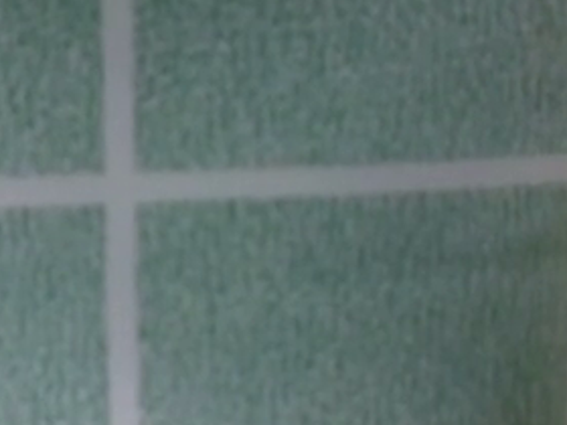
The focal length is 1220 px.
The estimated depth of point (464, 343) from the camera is 13.0 cm.
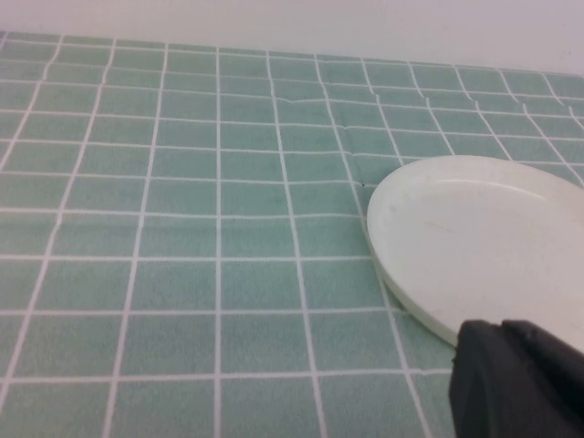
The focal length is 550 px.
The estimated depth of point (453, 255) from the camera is 37.3 cm.
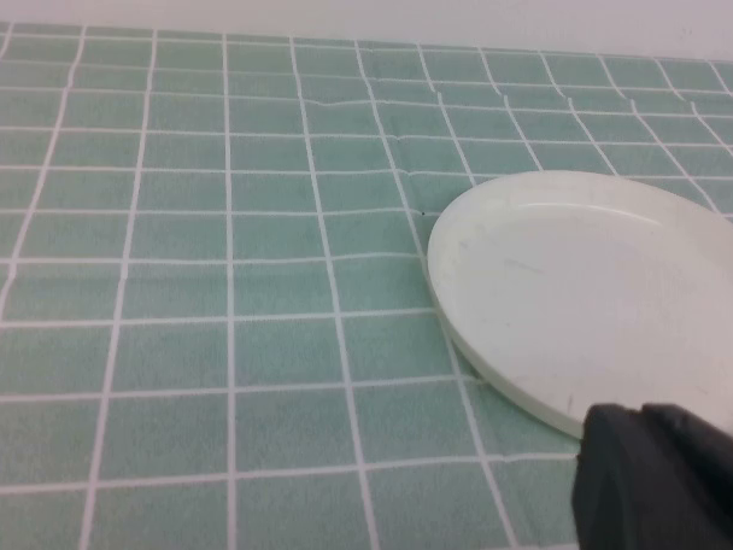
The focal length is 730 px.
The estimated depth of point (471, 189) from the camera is 41.6 cm.
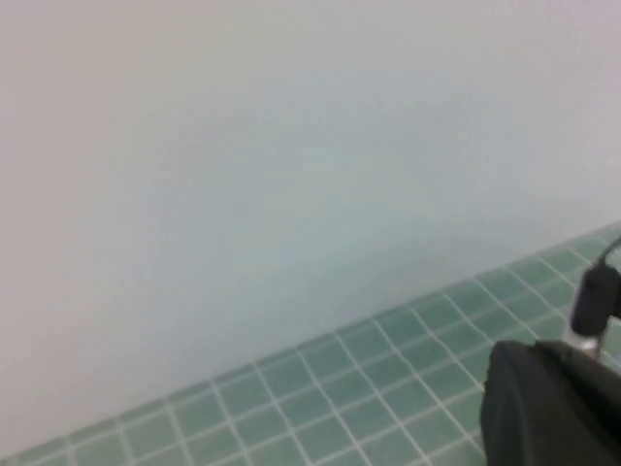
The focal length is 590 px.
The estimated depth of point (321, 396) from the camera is 63.3 cm.
